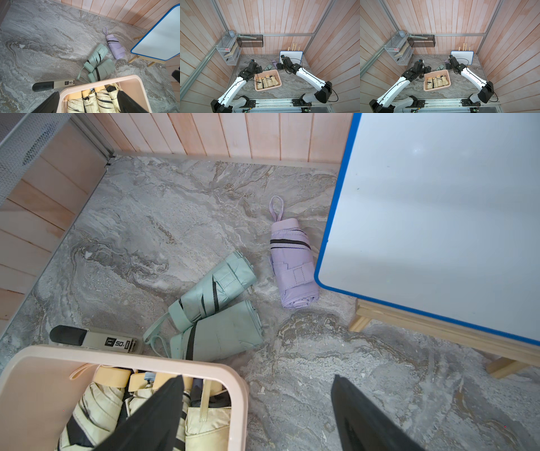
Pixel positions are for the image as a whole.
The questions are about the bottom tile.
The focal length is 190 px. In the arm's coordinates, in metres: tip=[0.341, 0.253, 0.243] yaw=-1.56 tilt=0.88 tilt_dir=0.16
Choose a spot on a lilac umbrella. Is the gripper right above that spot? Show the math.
Lilac umbrella: pixel (292, 265)
Where the gripper would land: (285, 373)
Offset right in the picture ≈ 0.022 m
Offset up in the picture ≈ 0.159 m
Picture right, in the arm's axes = (cos(yaw), sin(yaw)) = (cos(-1.56), sin(-1.56)) = (0.011, -1.000)
Picture up, in the arm's axes = (-sin(yaw), cos(yaw)) = (1.000, 0.011)
Move = offset right × picture right + offset up × picture up = 0.022 × (0.011, -1.000) + 0.159 × (1.000, 0.011) = (0.159, -0.020) m
New position = tip + move = (0.341, 0.253) + (0.159, -0.020) = (0.500, 0.233) m
Distance to move = √(0.159² + (-0.020)²) = 0.160 m
Lined up (within 0.02 m)? 0.160 ≥ 0.02, so no
